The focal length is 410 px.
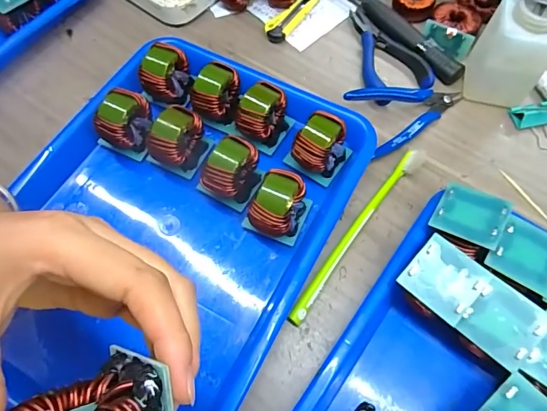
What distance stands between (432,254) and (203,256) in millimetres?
178

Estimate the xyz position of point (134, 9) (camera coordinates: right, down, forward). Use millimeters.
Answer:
(-161, -227, 477)

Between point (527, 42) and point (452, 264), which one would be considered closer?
point (452, 264)

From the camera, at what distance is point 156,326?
0.14m

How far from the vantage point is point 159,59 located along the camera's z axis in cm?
37.5

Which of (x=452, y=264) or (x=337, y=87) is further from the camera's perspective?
(x=337, y=87)

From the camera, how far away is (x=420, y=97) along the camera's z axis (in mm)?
402

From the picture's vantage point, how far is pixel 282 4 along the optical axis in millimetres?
462

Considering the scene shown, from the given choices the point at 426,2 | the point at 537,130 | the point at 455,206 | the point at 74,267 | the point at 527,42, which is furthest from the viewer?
the point at 426,2

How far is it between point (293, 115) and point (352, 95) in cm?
5.8

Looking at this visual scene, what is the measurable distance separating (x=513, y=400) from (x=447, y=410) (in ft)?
0.17

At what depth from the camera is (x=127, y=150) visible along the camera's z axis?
1.226ft

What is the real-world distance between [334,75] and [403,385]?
0.992 feet

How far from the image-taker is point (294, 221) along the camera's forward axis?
0.34m

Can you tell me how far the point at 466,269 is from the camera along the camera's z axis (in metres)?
0.28

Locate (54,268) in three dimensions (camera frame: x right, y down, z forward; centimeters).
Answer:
(-7.4, 2.1, 13.9)

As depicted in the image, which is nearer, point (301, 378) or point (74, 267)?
point (74, 267)

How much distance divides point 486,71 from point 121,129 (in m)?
0.33

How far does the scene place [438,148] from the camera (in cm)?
39.2

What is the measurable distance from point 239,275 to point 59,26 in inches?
13.84

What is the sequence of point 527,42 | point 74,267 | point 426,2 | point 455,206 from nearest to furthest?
point 74,267
point 455,206
point 527,42
point 426,2

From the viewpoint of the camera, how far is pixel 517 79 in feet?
1.23

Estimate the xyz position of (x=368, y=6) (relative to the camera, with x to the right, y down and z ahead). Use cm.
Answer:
(10.5, -22.1, 45.6)
